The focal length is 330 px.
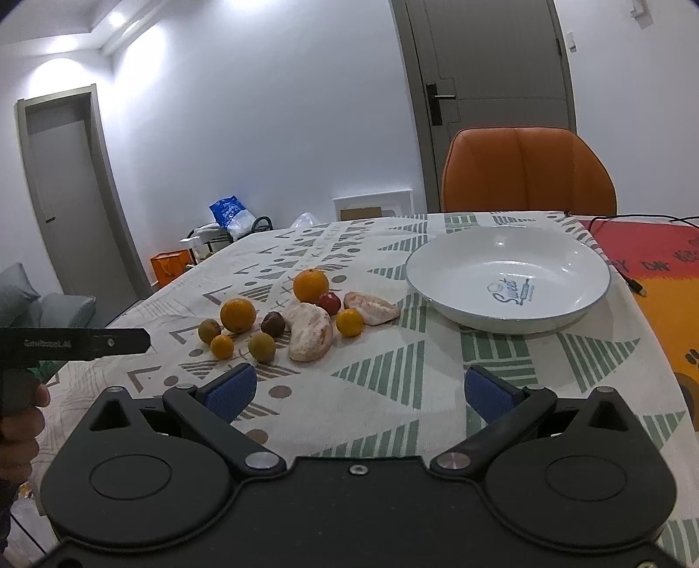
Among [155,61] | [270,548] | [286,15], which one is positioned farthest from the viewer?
[155,61]

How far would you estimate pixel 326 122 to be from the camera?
66.42 inches

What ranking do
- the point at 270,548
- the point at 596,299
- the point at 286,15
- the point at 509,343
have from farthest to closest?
1. the point at 286,15
2. the point at 509,343
3. the point at 596,299
4. the point at 270,548

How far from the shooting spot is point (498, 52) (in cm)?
123.9

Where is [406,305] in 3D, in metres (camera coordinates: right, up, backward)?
(0.047, -0.017, -0.322)

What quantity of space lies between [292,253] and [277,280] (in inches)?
4.57

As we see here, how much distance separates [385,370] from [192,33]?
254.6 cm

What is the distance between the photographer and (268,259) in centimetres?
52.6

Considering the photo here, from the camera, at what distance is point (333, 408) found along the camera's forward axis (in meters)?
0.220

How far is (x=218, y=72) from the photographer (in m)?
1.656

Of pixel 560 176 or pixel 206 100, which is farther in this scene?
pixel 206 100

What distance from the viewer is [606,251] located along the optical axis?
1.176ft

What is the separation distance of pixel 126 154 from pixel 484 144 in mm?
2839

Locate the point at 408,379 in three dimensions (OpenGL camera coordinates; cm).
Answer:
(3.6, -6.7, -23.3)

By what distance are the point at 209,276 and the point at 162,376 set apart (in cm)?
26.6

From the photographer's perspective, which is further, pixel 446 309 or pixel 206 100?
pixel 206 100

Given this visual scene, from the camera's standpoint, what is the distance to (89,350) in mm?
160

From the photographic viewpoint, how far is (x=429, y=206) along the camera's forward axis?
175.9cm

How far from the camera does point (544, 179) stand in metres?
0.720

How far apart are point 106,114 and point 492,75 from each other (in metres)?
2.904

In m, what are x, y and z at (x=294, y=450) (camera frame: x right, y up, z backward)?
(-0.042, -0.105, -0.189)

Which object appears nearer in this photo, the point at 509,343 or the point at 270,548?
the point at 270,548

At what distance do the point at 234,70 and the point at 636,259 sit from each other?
2219 mm
